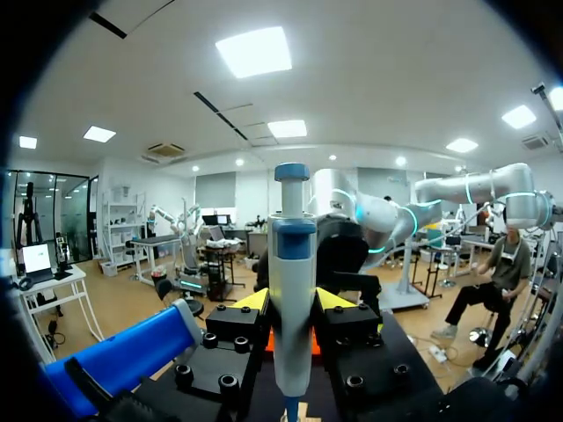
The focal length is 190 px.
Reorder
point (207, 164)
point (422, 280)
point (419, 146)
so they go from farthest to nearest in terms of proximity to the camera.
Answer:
point (207, 164), point (419, 146), point (422, 280)

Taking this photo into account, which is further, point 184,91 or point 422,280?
point 422,280

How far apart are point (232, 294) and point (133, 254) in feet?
7.055

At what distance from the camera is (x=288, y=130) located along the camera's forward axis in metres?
2.953

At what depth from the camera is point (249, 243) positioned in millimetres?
4030

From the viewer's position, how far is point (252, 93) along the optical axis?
1860mm

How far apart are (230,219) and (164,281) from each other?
434.8 centimetres

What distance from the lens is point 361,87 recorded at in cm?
166.6

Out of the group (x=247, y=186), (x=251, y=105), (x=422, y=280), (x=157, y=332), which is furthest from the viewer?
(x=247, y=186)

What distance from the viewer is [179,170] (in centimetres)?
474.0

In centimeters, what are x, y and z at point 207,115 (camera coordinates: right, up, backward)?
(-121.9, 153.4, -222.5)

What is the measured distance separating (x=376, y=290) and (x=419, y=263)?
4.599 m

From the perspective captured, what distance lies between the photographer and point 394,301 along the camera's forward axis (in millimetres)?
1879

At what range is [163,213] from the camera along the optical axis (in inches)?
88.61

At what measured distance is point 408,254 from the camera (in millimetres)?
2062

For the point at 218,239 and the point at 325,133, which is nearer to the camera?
the point at 218,239

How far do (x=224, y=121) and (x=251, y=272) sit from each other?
9.289ft

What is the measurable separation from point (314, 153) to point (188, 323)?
14.063ft

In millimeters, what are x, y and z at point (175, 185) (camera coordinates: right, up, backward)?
(-3629, 1114, -5024)

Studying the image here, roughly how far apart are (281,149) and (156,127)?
2.568m

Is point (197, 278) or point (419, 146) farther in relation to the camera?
point (419, 146)

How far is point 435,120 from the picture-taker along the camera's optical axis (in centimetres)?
192.8

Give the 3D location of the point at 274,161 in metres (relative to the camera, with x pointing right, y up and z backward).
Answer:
(-0.430, 1.538, -4.691)
